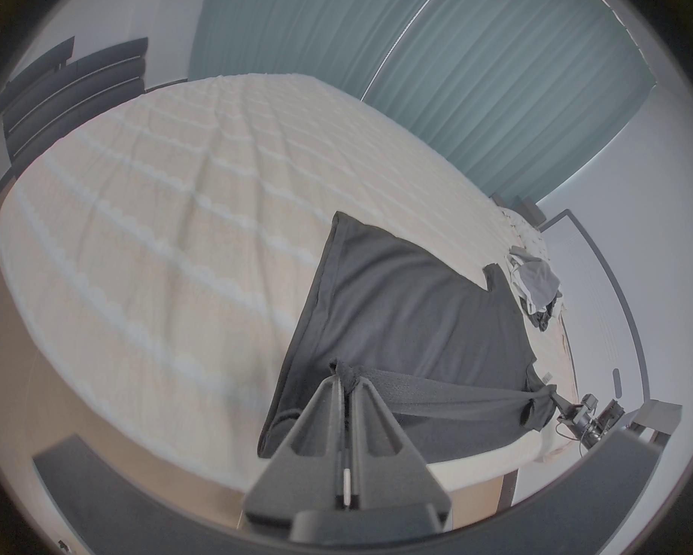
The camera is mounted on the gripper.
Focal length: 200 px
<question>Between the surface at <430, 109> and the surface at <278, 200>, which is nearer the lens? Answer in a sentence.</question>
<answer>Of the surface at <278, 200> and the surface at <430, 109>, nearest the camera position is the surface at <278, 200>.</answer>
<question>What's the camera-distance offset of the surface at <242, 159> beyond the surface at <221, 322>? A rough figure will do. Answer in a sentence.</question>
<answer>How much farther the surface at <242, 159> is than the surface at <221, 322> from the camera: 4 inches.</answer>
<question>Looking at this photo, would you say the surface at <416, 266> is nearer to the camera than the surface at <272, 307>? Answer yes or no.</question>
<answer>No</answer>
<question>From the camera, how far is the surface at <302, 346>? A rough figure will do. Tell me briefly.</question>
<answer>The camera depth at the surface at <302, 346> is 7 inches.</answer>
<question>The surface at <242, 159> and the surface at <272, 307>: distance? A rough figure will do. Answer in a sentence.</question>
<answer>The surface at <272, 307> lies at a distance from the surface at <242, 159> of about 9 inches.</answer>
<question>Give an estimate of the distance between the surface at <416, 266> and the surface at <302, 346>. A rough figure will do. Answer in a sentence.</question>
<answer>The estimated distance from the surface at <302, 346> to the surface at <416, 266> is 8 inches.</answer>
